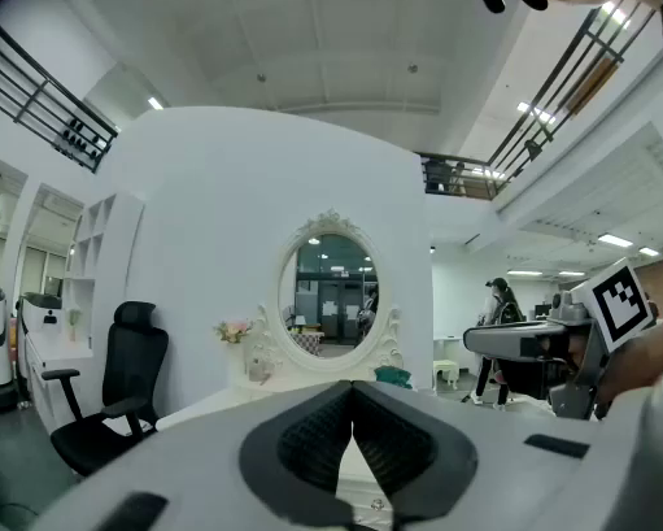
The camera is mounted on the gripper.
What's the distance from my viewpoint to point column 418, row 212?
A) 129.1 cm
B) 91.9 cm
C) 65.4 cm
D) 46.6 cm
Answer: B
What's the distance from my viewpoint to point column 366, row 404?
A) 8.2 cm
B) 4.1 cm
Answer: A
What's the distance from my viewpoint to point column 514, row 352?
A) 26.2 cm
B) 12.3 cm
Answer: B
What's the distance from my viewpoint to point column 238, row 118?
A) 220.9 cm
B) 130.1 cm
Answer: B
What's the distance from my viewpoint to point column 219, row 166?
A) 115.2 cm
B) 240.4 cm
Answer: A
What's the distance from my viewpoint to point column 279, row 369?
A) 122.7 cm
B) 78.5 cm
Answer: B
